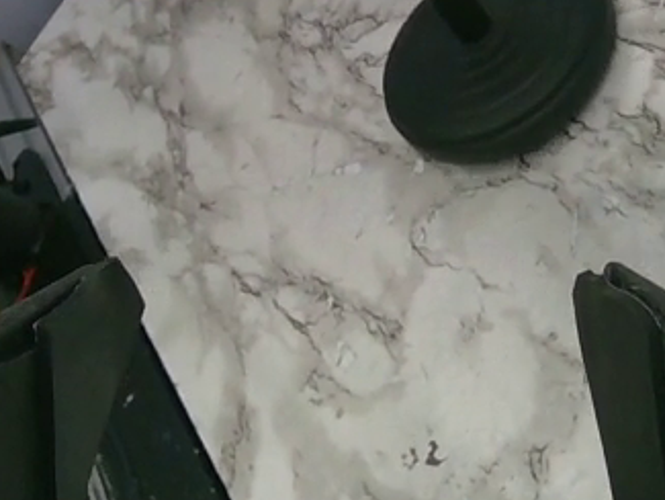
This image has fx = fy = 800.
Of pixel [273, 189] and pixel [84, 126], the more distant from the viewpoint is pixel [84, 126].
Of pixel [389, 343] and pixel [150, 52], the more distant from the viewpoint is pixel [150, 52].
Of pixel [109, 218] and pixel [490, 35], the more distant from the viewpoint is pixel [109, 218].
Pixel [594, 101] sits 327 millimetres from the camera.
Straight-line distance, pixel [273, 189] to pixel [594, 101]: 188 millimetres.
